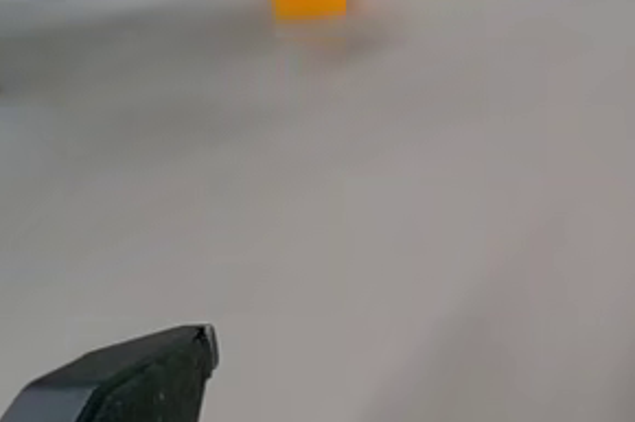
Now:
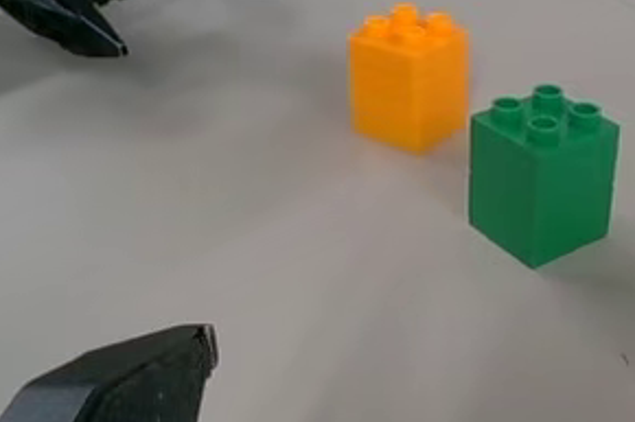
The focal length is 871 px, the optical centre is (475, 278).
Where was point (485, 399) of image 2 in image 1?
out of view
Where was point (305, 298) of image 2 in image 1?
[513, 253]
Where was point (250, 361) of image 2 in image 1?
[454, 313]
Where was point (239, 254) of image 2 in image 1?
[447, 201]
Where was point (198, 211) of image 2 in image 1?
[407, 152]
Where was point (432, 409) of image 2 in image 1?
out of view
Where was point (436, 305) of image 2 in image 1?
out of view
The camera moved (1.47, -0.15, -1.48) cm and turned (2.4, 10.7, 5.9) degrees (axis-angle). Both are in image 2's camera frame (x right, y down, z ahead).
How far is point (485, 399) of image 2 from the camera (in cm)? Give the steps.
In image 1: out of view, so can't triangulate
Estimated depth ≈ 21.3 cm
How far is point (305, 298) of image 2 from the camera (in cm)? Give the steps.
In image 1: (513, 253)
Lens distortion: small
With the camera's turn undone = (513, 253) rotated by (-2.4, -10.7, -5.9) degrees = (349, 294)
Disparity in x = 349 − 305 = 44 px
Pixels from centre = 349 − 475 = -126 px
Depth = (focal length × move right − pixels from centre × move ahead) / disparity = (871 × 1.47 − (-126) × (-1.48)) / 44 = (1280.37 − 186.48) / 44 = 1093.89 / 44 = 24.9 cm
